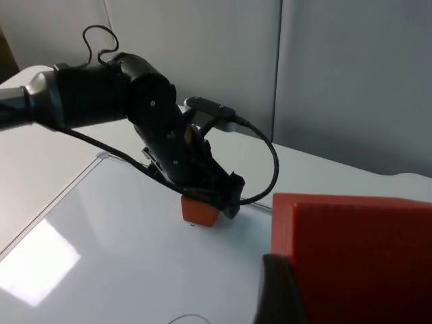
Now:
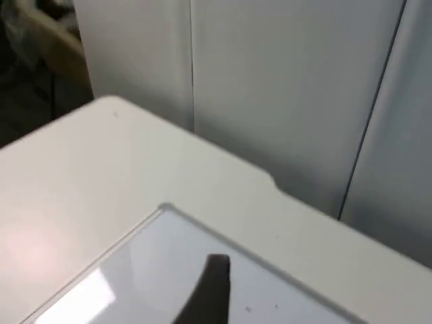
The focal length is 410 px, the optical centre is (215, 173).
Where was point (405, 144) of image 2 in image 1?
[313, 56]
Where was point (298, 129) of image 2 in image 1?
[220, 60]
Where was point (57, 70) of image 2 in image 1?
out of view
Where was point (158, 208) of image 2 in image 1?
[97, 158]
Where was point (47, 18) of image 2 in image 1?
out of view
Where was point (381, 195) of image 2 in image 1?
[303, 110]
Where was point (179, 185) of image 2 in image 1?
[114, 133]
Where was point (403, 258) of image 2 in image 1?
[328, 162]
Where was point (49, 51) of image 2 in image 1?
out of view
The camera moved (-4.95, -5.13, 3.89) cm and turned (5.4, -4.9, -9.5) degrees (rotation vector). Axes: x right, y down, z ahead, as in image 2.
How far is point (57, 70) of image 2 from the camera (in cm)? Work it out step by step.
Match in image 1: out of view, so can't triangulate
Depth by eye ≈ 189.8 cm
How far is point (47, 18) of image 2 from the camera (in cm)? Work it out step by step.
Match in image 1: out of view, so can't triangulate
Depth by eye ≈ 174.4 cm
